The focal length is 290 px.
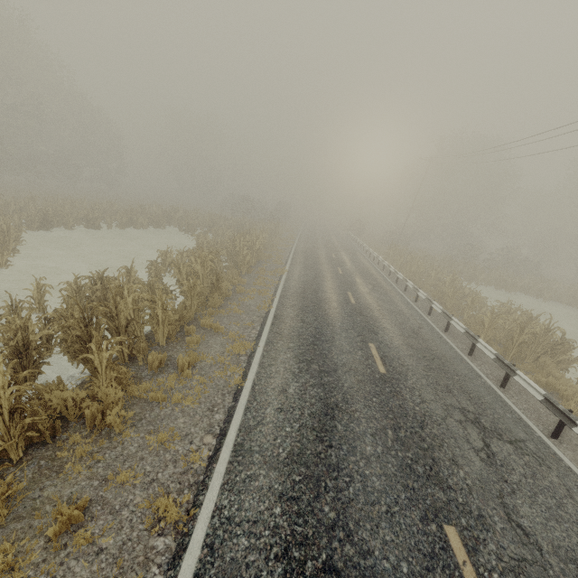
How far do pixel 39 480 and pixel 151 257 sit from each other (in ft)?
54.5

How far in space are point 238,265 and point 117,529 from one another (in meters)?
13.1

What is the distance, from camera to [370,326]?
11.5 meters

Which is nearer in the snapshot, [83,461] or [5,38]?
[83,461]

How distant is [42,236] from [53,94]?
94.5 feet

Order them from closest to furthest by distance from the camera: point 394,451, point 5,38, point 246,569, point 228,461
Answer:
point 246,569 < point 228,461 < point 394,451 < point 5,38

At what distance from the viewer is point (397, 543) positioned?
4062 millimetres

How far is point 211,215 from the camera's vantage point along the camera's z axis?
30.1m

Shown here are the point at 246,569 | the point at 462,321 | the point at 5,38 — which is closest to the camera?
the point at 246,569

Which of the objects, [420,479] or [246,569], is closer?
[246,569]

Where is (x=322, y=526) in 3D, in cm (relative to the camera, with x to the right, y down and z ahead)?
(48, 340, 413)

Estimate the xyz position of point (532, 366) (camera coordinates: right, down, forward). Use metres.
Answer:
(9.17, 2.91, 10.88)

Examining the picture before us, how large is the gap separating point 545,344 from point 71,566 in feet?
48.3

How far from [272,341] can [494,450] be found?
602 centimetres

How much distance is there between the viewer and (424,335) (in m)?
11.7

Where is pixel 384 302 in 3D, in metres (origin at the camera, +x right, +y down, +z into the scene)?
(4.90, 0.72, 14.88)

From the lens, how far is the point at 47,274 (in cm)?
1355

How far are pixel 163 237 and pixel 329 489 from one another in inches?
988

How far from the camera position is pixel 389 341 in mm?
10414

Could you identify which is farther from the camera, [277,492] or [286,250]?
[286,250]

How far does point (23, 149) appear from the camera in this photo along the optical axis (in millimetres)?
32188
